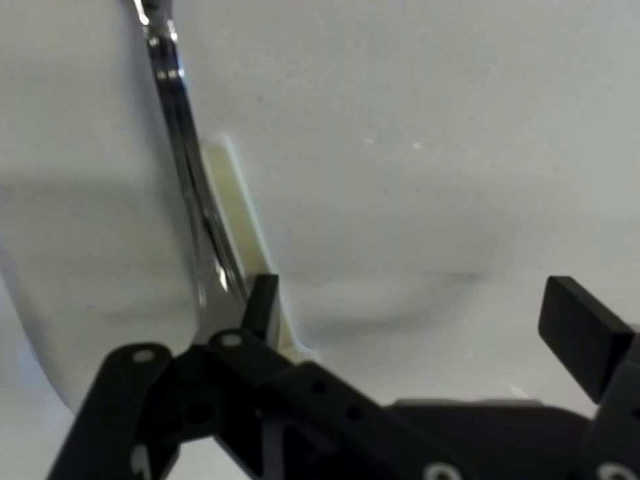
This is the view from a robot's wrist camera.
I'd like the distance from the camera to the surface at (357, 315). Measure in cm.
17.9 cm.

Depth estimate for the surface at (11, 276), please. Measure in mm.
139 mm.

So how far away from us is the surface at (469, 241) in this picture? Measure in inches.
6.7 in.

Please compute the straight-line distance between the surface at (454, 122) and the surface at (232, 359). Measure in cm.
9.1 cm.

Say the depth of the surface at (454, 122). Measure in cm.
14.2 cm.

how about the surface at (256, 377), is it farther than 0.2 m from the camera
No.

